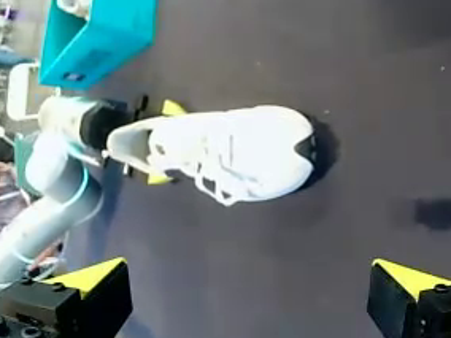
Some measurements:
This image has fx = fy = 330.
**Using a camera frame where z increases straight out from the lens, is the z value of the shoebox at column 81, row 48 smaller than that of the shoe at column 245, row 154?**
no

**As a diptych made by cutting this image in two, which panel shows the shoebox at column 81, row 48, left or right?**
left

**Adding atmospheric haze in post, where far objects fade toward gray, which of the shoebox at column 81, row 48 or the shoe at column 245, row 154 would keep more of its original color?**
the shoe

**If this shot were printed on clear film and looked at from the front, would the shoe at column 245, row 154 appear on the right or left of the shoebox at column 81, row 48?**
right

